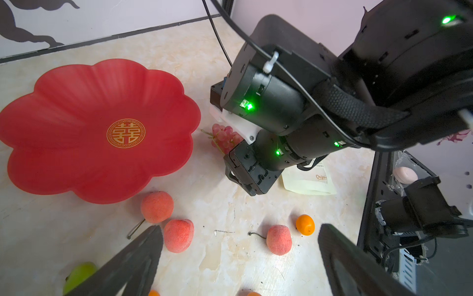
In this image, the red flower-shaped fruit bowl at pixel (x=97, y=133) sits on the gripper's left.
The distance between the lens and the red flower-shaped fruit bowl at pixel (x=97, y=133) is 28 cm.
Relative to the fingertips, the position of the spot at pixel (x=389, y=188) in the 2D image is higher.
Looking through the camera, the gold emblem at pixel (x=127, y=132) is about 30 cm away.
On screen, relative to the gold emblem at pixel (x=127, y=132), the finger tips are lower.
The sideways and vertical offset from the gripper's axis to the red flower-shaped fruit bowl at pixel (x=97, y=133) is 24 cm left and 3 cm down.
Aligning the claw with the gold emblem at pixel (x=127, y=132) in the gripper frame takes 20 cm left and 3 cm down.
